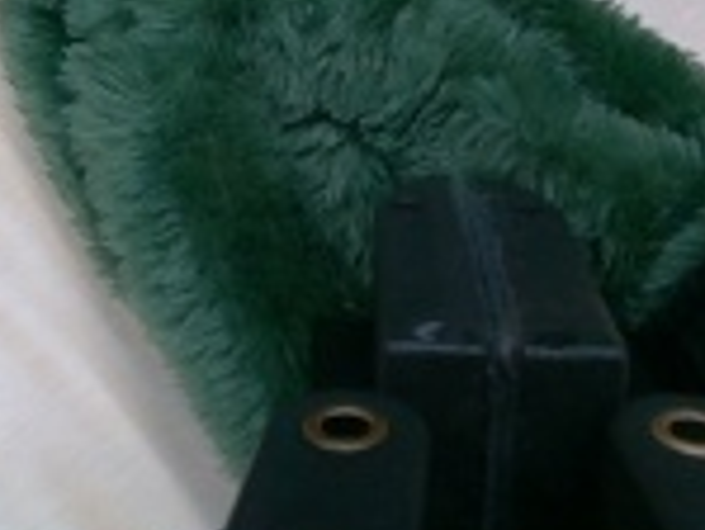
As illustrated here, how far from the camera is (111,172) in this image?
0.313 ft

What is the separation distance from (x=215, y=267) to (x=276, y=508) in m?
0.034

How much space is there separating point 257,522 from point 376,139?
0.146ft

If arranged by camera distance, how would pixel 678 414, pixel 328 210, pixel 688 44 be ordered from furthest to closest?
pixel 688 44 → pixel 328 210 → pixel 678 414

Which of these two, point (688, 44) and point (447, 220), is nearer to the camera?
point (447, 220)

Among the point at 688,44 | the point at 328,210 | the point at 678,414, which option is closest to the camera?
the point at 678,414

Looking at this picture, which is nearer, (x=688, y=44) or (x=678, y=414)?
(x=678, y=414)

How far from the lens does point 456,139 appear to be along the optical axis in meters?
0.095

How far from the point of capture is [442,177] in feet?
0.312

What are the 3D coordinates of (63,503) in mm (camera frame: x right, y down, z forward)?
(-31, 26, 113)

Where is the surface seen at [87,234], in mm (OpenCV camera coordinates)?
(-30, -4, 117)

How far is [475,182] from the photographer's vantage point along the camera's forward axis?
95 mm

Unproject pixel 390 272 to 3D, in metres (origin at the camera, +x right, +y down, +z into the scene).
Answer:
(0.003, 0.000, 0.082)

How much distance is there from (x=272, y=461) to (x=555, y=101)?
0.046 m

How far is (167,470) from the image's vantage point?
0.360ft

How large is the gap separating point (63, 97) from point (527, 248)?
51 millimetres

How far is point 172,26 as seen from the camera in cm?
9.7

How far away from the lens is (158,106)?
0.313 feet

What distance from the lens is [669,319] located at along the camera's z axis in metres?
0.089

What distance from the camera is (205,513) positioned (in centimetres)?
10.6

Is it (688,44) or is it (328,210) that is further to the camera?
(688,44)

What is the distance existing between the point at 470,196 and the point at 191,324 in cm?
2.7
